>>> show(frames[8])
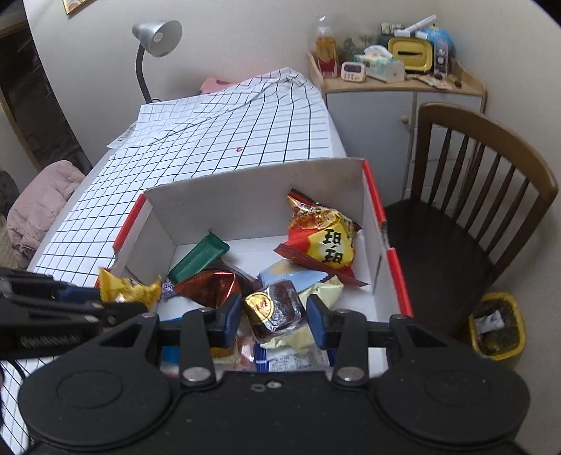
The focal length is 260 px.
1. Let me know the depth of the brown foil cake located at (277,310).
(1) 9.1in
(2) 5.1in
2
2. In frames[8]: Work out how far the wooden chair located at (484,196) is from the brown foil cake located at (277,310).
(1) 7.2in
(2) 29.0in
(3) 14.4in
2
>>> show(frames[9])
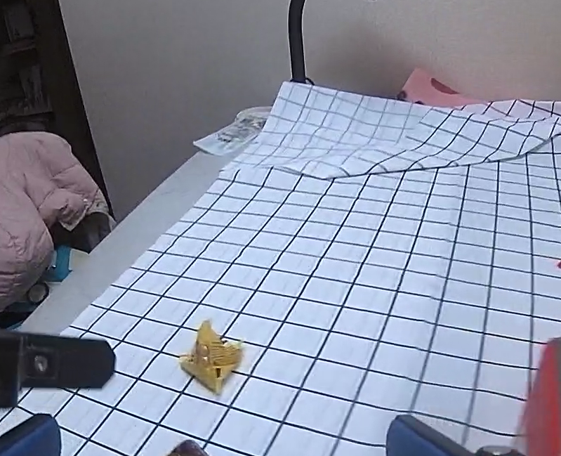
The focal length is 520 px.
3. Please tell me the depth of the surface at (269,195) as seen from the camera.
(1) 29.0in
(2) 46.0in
1
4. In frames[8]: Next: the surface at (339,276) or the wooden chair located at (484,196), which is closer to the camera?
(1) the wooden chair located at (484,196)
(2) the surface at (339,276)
2
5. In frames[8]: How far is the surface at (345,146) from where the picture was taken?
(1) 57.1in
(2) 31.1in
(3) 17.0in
2
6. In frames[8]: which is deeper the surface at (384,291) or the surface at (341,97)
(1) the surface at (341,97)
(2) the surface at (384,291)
1
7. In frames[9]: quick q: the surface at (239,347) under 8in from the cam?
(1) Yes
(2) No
2
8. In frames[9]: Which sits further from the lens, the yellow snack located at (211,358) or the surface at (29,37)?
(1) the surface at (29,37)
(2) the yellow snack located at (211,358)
1
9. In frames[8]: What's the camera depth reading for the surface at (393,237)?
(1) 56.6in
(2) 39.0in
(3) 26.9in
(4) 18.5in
3
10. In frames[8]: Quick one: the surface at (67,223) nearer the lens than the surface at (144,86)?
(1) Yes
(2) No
1
